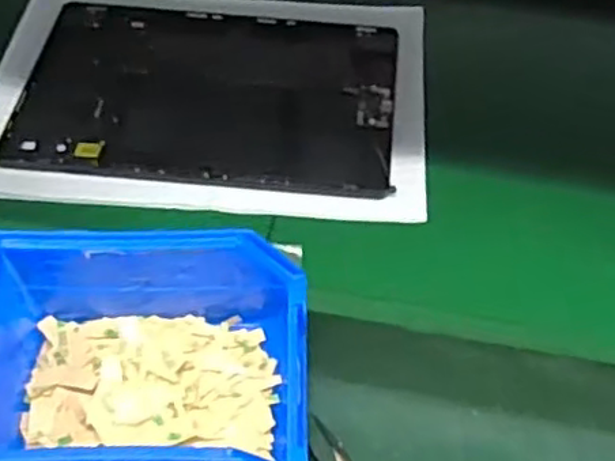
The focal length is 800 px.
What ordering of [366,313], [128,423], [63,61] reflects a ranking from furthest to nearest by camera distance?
1. [63,61]
2. [366,313]
3. [128,423]

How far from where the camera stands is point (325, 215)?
1.556ft

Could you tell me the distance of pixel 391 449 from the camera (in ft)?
1.216

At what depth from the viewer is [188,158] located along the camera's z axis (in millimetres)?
503

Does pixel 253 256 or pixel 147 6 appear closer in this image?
pixel 253 256

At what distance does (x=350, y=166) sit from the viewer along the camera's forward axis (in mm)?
492

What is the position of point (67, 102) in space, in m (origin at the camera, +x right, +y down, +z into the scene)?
(-0.156, -0.083, 0.534)

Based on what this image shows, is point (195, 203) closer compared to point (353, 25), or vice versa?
point (195, 203)

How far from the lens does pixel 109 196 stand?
48.6cm

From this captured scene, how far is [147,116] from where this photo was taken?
0.526 meters

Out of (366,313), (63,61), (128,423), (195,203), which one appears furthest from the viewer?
(63,61)

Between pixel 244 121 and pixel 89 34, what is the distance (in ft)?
0.472

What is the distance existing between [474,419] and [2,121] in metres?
0.346

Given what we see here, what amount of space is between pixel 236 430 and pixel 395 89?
275 mm

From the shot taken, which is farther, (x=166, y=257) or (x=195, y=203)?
(x=195, y=203)

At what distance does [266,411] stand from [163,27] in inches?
12.72

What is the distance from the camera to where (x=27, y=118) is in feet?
1.721

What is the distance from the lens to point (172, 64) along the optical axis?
1.841ft

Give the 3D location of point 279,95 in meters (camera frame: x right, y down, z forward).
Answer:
(-0.018, -0.090, 0.542)

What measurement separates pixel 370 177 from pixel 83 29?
24.7cm

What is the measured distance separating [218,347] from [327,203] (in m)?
0.127

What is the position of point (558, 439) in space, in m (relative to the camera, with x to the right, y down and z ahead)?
(0.120, 0.100, 0.373)

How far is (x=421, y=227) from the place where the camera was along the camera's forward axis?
0.468 m
